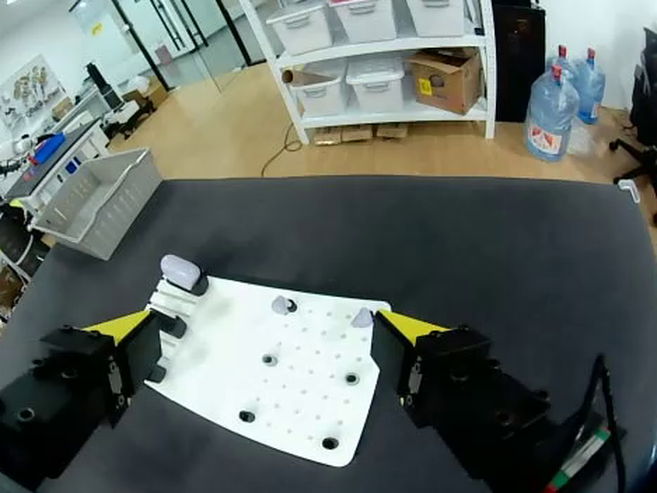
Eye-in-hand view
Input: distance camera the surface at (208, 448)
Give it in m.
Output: approximately 0.226 metres
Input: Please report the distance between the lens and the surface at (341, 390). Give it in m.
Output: approximately 0.239 metres
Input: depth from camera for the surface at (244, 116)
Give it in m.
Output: approximately 2.217 metres
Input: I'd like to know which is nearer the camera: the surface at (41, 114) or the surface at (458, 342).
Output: the surface at (458, 342)
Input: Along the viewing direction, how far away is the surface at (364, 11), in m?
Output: approximately 0.992 metres
